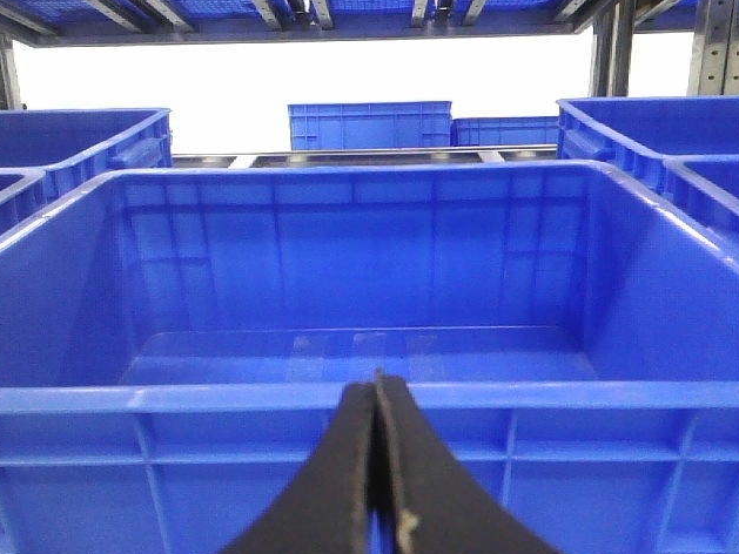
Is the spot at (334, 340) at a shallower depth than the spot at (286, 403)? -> No.
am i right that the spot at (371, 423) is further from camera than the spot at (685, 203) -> No.
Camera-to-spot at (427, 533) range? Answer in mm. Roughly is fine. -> Approx. 66 mm.
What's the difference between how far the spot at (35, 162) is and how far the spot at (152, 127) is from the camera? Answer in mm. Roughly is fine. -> Approx. 109 mm.
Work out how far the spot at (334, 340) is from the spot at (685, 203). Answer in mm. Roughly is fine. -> Approx. 309 mm.
